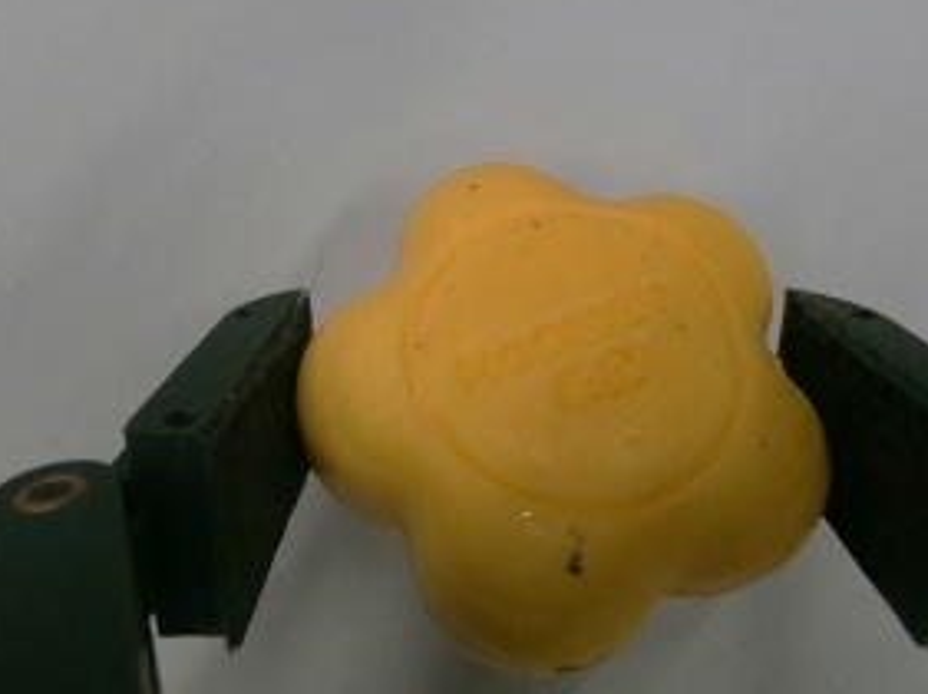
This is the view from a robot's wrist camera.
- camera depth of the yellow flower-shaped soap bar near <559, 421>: 69 millimeters.
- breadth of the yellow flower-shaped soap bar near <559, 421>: 49 millimeters.
